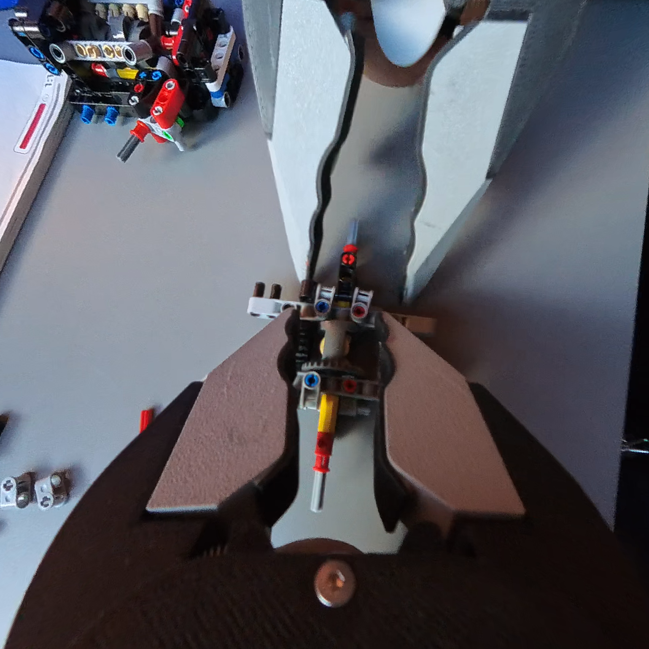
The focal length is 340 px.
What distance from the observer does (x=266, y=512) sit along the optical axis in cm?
7.0

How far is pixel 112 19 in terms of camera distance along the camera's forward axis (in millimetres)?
193

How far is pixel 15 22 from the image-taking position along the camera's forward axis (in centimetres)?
17.8

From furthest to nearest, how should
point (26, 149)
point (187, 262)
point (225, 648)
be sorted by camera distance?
point (26, 149)
point (187, 262)
point (225, 648)

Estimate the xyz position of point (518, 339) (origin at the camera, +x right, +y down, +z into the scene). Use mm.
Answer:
(95, 8, 161)

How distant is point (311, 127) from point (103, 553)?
13.4 cm

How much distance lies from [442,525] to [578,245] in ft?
0.56

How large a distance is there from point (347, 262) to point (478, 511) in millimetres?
119

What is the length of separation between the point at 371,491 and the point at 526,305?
11.7 centimetres

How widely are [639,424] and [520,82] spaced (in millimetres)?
171

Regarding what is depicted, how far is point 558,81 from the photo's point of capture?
0.19m

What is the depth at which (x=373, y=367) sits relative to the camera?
162 mm

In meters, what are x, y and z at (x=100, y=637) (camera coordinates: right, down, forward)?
(-0.029, 0.041, 0.043)

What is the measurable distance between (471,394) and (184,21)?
0.22 metres

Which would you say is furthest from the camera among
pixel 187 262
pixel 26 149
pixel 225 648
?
pixel 26 149

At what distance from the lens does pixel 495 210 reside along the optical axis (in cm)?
17.9

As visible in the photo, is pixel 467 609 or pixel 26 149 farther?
pixel 26 149

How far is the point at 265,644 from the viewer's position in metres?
0.04

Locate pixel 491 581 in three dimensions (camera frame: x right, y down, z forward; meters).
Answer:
(0.025, 0.038, 0.046)

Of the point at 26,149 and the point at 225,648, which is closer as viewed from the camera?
the point at 225,648

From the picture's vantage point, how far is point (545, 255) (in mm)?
170

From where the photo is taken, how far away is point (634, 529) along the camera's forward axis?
0.539 feet

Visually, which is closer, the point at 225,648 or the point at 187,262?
the point at 225,648
